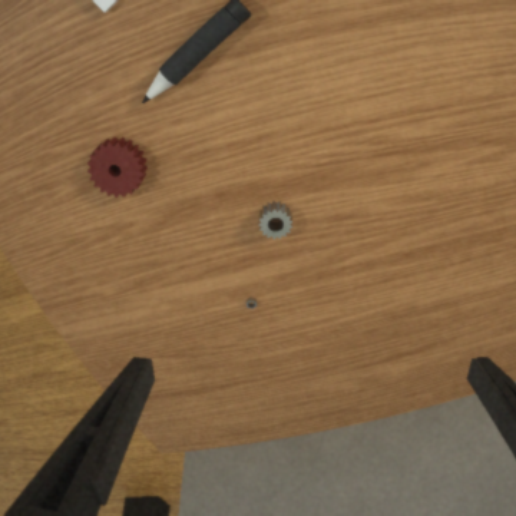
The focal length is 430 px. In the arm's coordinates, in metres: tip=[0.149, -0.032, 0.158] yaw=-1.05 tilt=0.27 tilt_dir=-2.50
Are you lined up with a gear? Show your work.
Gear: pixel (275, 227)
Where the gripper would land: (281, 103)
Gap right in the image ≈ -0.002 m
Gap up in the image ≈ -0.102 m
Image right, in the arm's axes = (cos(yaw), sin(yaw)) = (cos(-1.05), sin(-1.05)) = (0.498, -0.867)
Image up, in the arm's axes = (-sin(yaw), cos(yaw)) = (0.867, 0.498)
Move = gap right * image right + gap up * image up = -0.002 * (0.498, -0.867) + (-0.102) * (0.867, 0.498) = (-0.089, -0.049) m
Goal = tip + move = (0.149, -0.032) + (-0.089, -0.049) = (0.060, -0.081) m
Length of the move = sqrt((-0.089)^2 + (-0.049)^2) = 0.102 m
Lined up (within 0.02 m)? 0.102 >= 0.02, so no
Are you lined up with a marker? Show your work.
Marker: pixel (198, 46)
Where the gripper would land: (281, 103)
Gap right in the image ≈ -0.057 m
Gap up in the image ≈ 0.045 m
Image right, in the arm's axes = (cos(yaw), sin(yaw)) = (cos(-1.05), sin(-1.05)) = (0.498, -0.867)
Image up, in the arm's axes = (-sin(yaw), cos(yaw)) = (0.867, 0.498)
Move = gap right * image right + gap up * image up = -0.057 * (0.498, -0.867) + 0.045 * (0.867, 0.498) = (0.011, 0.072) m
Goal = tip + move = (0.149, -0.032) + (0.011, 0.072) = (0.160, 0.040) m
Length of the move = sqrt(0.011^2 + 0.072^2) = 0.073 m
Lined up (within 0.02 m)? 0.073 >= 0.02, so no
